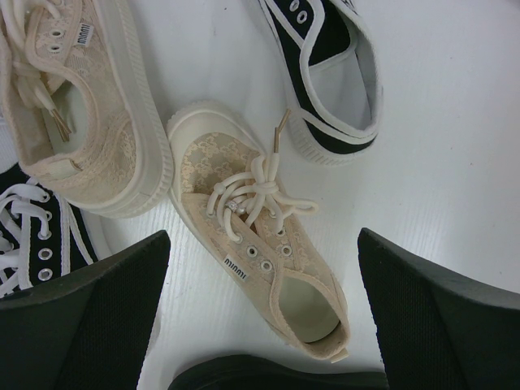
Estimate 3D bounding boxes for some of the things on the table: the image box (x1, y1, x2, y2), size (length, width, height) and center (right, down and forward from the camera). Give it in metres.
- beige lace sneaker: [167, 102, 349, 361], [0.225, 0.094, 0.079], [-0.001, 0.026, 0.279] m

